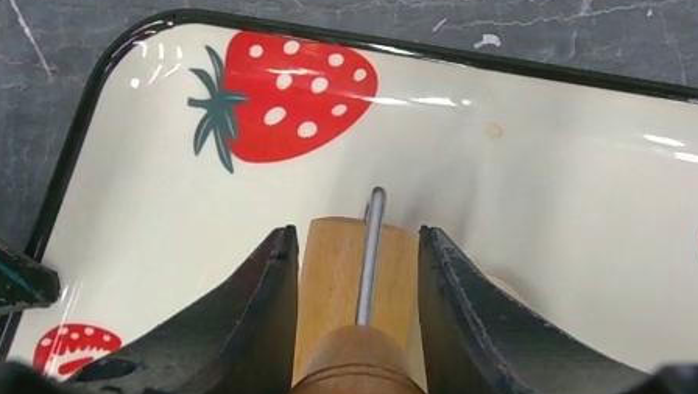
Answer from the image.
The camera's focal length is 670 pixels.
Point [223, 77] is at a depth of 11.8 in.
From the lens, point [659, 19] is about 10.2 in away.
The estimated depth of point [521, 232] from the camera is 10.0 in.
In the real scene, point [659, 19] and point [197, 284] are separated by 8.5 in, point to point.
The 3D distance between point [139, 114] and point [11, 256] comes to 3.1 in.
